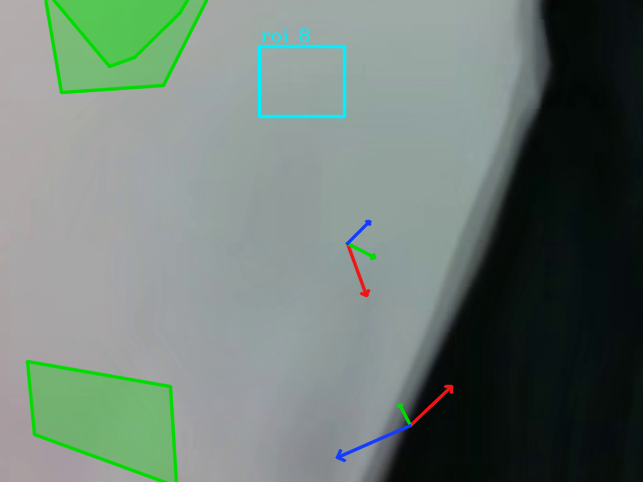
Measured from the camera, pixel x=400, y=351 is 22 cm away.
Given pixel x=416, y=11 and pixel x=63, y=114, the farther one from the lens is pixel x=416, y=11.
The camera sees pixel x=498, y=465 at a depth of 23 cm.
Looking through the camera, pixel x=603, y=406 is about 26 cm away.
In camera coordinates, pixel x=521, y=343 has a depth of 24 cm.
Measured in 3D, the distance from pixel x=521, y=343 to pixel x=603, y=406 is 5 cm.
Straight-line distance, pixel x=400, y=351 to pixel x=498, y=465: 4 cm.
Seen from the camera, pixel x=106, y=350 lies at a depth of 16 cm.
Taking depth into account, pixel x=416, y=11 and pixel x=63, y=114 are 11 cm apart.
